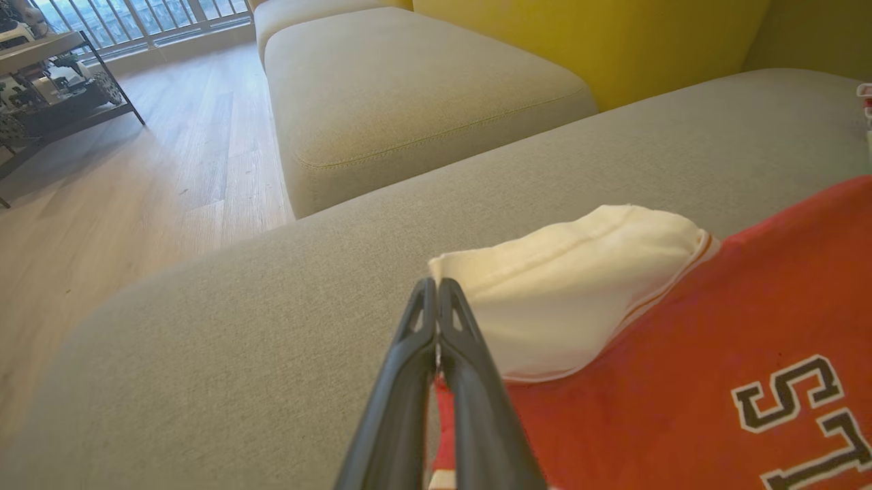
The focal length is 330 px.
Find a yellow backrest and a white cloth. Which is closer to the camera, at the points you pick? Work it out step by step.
Yellow backrest: pixel (613, 34), depth ≈ 57.0 cm
White cloth: pixel (565, 271), depth ≈ 12.6 cm
Depths: 12.6 < 57.0
Closer to the camera: white cloth
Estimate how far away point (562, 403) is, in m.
0.17
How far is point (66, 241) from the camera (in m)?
1.03
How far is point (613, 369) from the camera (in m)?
0.18
